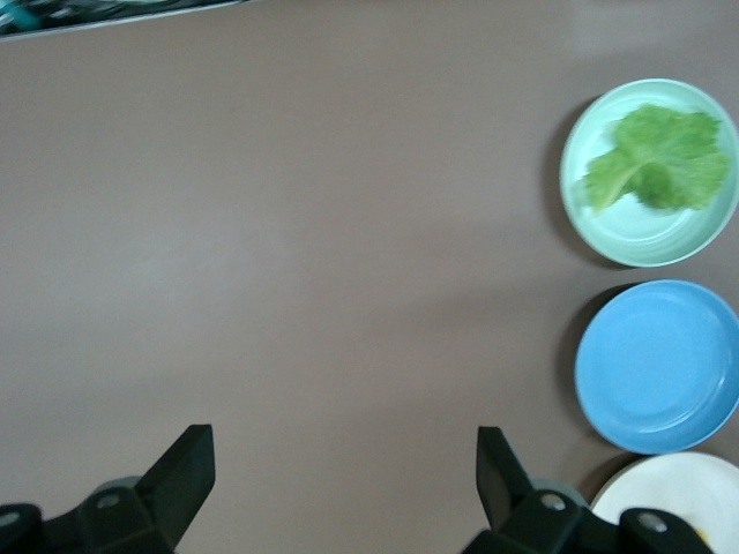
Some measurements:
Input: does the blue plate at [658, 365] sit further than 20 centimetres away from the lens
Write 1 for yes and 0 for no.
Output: 1
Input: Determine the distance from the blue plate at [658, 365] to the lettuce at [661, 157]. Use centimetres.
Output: 23.1
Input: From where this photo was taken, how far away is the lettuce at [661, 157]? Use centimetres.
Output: 46.8
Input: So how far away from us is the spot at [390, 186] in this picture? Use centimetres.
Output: 48.9
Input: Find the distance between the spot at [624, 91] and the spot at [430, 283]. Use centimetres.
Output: 28.6
